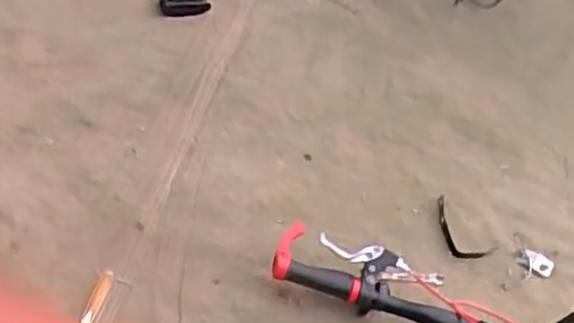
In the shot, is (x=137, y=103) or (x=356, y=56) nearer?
(x=137, y=103)

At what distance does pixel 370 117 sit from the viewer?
1.066 metres

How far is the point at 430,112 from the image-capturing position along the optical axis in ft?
3.688

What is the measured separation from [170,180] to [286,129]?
207mm

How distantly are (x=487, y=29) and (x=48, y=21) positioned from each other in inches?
28.91

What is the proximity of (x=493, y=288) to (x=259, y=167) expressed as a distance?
37.0 cm

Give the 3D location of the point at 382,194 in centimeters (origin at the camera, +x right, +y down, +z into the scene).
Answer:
(13.5, 5.0, 100.0)

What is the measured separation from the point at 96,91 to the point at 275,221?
0.368m

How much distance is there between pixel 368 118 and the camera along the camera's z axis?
1065 mm

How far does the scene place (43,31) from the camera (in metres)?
1.061

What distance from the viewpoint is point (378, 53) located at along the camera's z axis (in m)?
1.197

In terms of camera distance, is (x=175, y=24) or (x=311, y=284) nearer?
(x=311, y=284)

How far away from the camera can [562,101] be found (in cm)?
121.9

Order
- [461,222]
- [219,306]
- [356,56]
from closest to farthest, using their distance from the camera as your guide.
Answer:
[219,306]
[461,222]
[356,56]

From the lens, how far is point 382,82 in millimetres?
1191

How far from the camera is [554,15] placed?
1250mm

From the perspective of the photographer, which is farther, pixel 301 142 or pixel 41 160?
pixel 301 142

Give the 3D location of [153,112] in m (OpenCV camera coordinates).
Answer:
(-0.205, -0.075, 1.018)

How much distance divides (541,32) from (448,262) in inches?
20.24

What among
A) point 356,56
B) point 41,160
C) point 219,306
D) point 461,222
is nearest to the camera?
point 219,306

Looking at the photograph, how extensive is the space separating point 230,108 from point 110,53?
0.713 feet

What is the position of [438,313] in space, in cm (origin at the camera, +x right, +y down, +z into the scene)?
(18.8, 19.3, 85.8)

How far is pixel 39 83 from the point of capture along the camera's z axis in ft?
3.295
